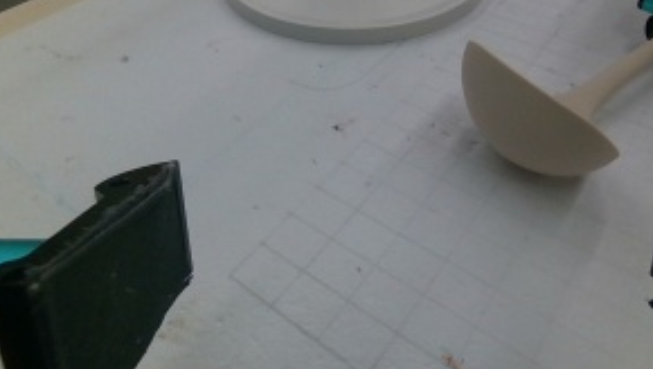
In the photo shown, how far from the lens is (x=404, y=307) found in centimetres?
19.5

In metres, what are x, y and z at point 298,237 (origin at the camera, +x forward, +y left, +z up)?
(0.221, 0.012, -0.023)

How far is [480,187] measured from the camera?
233 millimetres

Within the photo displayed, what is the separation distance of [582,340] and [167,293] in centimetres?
16.1

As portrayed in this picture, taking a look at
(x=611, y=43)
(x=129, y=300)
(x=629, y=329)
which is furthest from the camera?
(x=611, y=43)

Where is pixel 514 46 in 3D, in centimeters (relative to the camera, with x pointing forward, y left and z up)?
(31.0, -12.5, 9.2)

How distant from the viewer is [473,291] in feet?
0.648

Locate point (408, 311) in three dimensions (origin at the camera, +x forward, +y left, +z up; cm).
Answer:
(19.4, -3.3, -5.0)

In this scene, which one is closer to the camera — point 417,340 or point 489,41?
point 417,340

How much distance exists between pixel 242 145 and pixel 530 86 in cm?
14.7

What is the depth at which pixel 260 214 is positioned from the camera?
23.1 cm

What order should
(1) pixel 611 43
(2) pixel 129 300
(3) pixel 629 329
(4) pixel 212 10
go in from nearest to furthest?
(2) pixel 129 300, (3) pixel 629 329, (1) pixel 611 43, (4) pixel 212 10

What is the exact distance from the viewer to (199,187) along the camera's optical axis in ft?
0.801

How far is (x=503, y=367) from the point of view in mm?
177

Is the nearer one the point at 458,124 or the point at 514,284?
the point at 514,284

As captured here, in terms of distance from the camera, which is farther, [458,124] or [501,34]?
[501,34]

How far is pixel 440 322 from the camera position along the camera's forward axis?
0.624ft

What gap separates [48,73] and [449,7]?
0.859ft

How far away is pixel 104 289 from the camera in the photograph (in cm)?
6.9

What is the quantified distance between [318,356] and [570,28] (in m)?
0.282

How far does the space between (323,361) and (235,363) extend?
0.105 ft

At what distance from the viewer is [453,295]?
197mm

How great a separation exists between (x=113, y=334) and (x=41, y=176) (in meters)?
0.218
